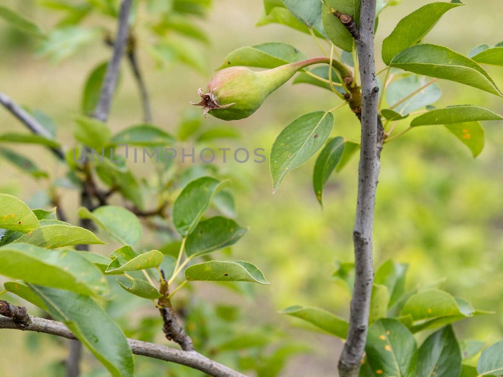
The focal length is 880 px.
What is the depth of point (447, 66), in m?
0.380
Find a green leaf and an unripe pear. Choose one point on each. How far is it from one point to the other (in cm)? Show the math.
Green leaf: at (44, 268), depth ≈ 32.5 cm
Unripe pear: at (250, 88), depth ≈ 38.5 cm
Offset across the image ≈ 10.8 cm
Depth offset = 38.5 - 32.5 = 6.0 cm
Distance = sqrt(offset across the image^2 + depth offset^2) = sqrt(10.8^2 + 6.0^2) = 12.4 cm
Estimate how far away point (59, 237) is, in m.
0.385
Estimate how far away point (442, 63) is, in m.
0.385
